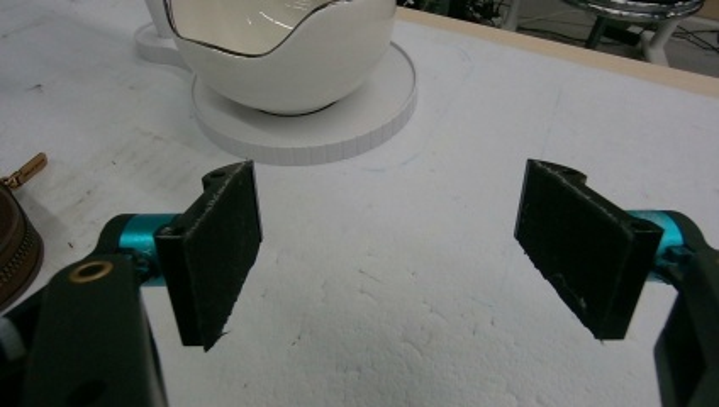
Please tell me the depth of the point at (x=455, y=243) as seen from the camera. (Unit: centimeters) Return JSON.
Answer: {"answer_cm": 19.2}
what depth is the point at (x=535, y=239) at
(Unit: centimeters) Return JSON.
Answer: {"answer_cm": 10.2}
Of the two, the point at (x=258, y=126) and the point at (x=160, y=26), which is closest to the camera? Return JSON.
Answer: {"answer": "point at (x=258, y=126)"}
Give the depth of the point at (x=526, y=102) relative to the camera. (Unit: centimeters) Return JSON.
Answer: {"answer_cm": 27.4}
